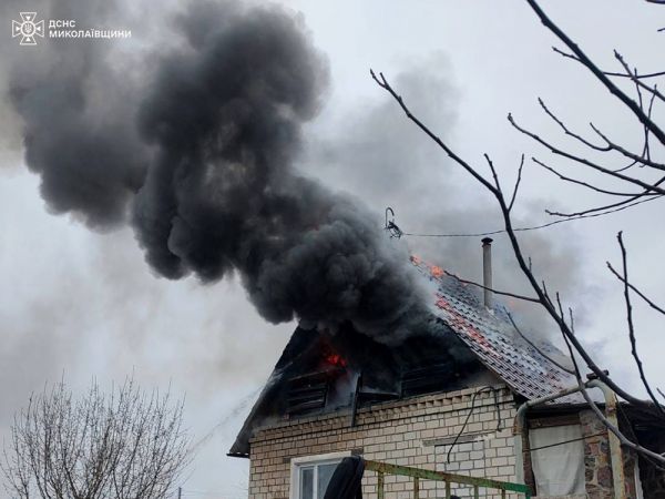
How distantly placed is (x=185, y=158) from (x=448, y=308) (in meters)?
5.01

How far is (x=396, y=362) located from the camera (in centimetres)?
1116

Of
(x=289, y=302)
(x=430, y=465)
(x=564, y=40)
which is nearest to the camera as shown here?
(x=564, y=40)

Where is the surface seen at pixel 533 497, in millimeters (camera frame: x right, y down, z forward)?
(2350, 2894, 8781)

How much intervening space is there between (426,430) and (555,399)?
6.16ft

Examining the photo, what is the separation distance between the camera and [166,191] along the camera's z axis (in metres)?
12.6

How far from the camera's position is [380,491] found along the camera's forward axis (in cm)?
516

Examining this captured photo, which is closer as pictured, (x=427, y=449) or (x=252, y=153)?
(x=427, y=449)

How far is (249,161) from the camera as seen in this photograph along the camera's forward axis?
12.8 m

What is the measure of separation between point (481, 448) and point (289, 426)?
3.58 m

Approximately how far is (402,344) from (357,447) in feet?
5.38

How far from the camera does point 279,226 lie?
1266 centimetres

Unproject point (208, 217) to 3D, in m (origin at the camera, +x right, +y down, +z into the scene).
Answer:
(-2.03, -0.52, 12.36)

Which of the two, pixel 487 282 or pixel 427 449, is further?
pixel 487 282

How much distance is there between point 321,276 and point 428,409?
2.78 meters

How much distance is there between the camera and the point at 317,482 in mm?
11273

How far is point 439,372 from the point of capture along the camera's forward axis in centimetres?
1045

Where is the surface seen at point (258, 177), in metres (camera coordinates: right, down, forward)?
(-1.24, -1.21, 12.69)

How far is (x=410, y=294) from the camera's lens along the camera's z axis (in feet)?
37.8

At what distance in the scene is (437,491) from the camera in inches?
386

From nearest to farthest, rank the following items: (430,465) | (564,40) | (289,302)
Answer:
(564,40), (430,465), (289,302)

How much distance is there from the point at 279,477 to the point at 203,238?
4.03 m

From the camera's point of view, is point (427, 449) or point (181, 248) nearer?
point (427, 449)
